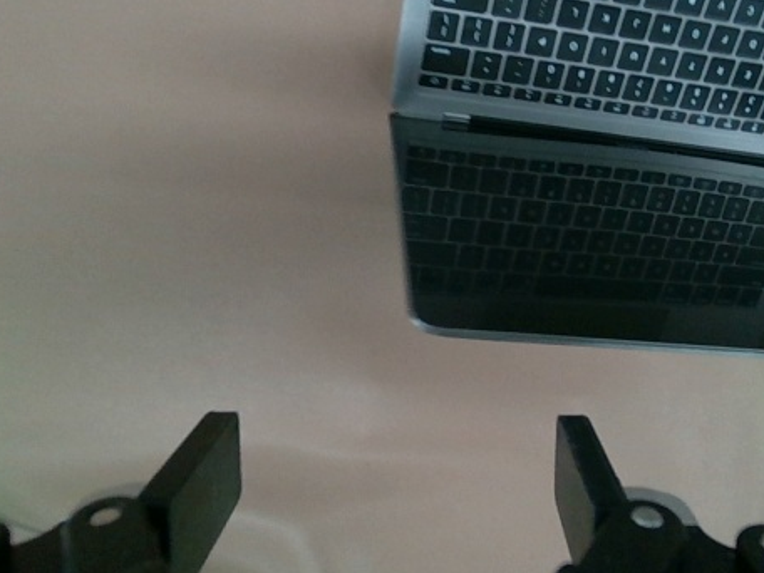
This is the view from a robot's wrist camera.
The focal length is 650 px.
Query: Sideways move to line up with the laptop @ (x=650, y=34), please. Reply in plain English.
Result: The left/right displacement of the laptop @ (x=650, y=34) relative to the tool tip is 13.3 centimeters right.
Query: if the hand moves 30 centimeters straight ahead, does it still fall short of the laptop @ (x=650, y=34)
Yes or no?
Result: No
